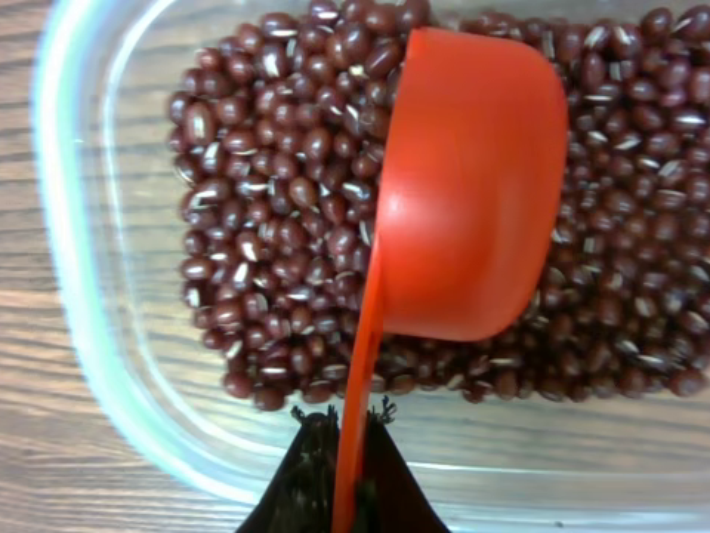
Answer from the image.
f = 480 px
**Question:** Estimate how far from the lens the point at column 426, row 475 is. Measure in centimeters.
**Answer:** 18.0 centimeters.

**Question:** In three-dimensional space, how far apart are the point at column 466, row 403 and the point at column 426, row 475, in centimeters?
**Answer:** 3.4 centimeters.

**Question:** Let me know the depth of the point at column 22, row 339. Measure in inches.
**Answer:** 7.4 inches.

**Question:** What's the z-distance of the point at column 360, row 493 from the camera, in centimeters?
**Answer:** 6.9 centimeters.

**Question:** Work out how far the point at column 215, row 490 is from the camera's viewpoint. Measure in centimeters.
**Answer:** 19.2 centimeters.

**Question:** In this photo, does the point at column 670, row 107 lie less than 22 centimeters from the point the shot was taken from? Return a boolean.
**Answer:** True

